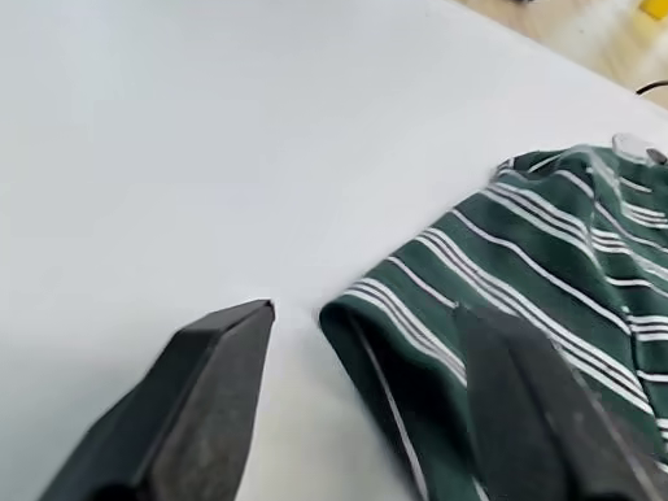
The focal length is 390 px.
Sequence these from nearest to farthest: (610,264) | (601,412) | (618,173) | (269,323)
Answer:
(601,412)
(269,323)
(610,264)
(618,173)

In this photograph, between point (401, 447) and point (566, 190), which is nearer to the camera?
point (401, 447)

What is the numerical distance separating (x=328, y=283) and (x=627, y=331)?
0.375 feet

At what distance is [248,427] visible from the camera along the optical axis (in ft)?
0.257

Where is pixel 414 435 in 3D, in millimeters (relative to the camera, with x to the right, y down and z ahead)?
(21, 49, 101)

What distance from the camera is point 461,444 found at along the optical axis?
0.329 feet

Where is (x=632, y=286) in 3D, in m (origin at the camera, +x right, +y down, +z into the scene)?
(0.131, 0.016, 0.167)

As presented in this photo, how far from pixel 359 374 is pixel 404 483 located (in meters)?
0.029

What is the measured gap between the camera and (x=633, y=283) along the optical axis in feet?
0.551

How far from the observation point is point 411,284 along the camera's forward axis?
13.0 centimetres

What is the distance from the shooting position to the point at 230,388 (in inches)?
2.81

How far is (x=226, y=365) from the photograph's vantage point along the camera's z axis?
0.070m

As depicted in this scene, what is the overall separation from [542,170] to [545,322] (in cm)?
8.5

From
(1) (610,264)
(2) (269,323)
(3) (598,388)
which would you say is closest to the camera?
(2) (269,323)

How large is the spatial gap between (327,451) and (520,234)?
0.115m

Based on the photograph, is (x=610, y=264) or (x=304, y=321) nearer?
(x=304, y=321)

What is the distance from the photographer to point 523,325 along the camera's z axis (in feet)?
0.241

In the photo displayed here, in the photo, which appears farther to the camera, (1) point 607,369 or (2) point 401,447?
(1) point 607,369

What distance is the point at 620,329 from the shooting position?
13.9 centimetres

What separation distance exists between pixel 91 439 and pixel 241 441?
28 mm

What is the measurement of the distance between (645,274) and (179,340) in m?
0.201

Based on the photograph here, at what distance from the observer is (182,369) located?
6.4cm

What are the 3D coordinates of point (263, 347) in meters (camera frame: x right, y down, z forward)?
(-0.016, 0.022, 0.089)
